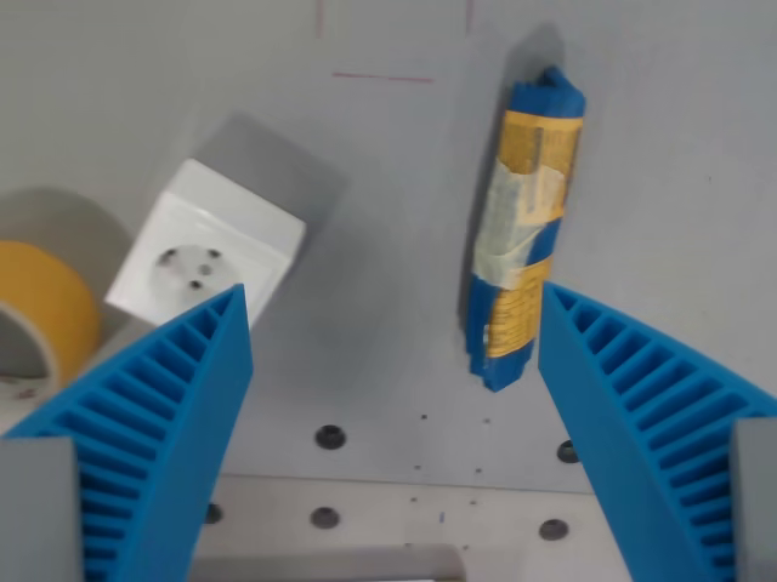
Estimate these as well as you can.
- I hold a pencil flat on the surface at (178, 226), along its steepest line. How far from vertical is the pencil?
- 83°
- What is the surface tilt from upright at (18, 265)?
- 0°
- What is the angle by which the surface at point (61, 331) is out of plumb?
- 1°
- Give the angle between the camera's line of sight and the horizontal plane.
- 64°
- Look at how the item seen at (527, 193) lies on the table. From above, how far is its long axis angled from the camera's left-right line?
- 86°
